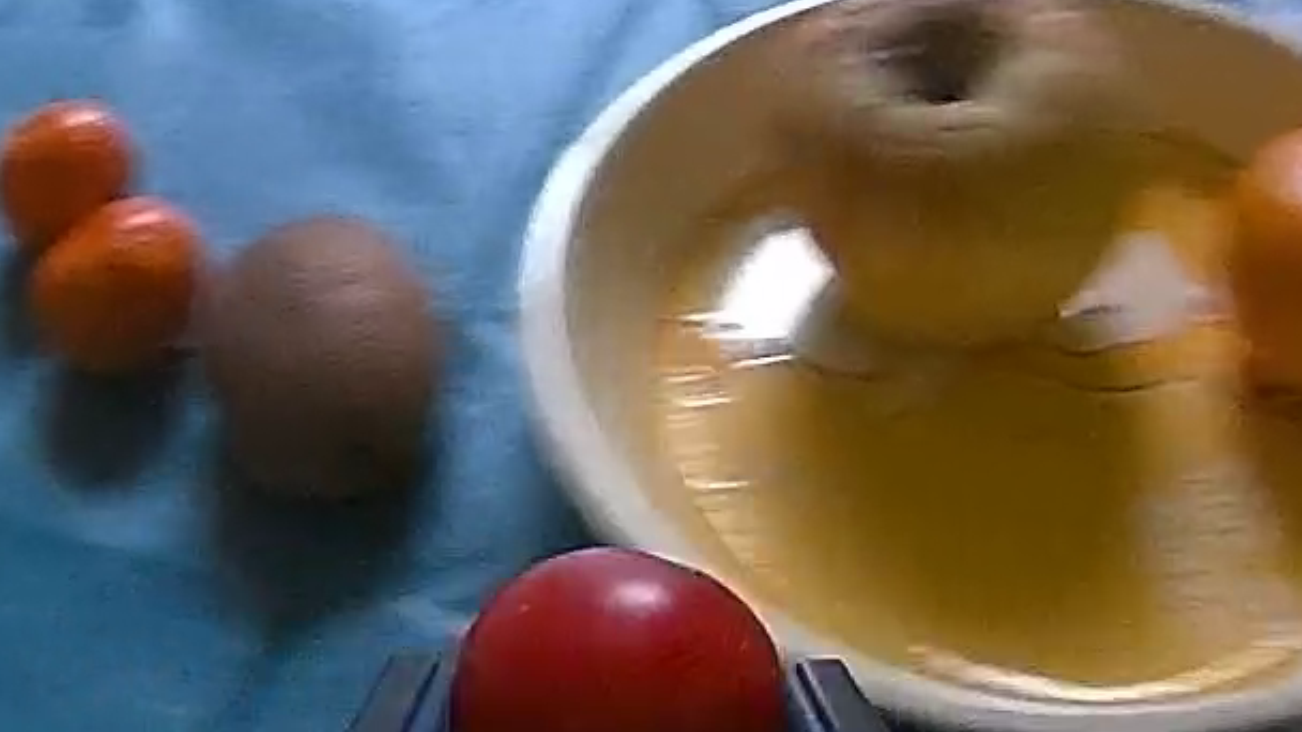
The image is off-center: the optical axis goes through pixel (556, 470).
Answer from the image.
- Give three numbers, x, y, z, in inches: the position of the kiwi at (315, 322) relative to the camera, with axes x forward, y right, z down.
= (11.8, -2.1, 0.0)
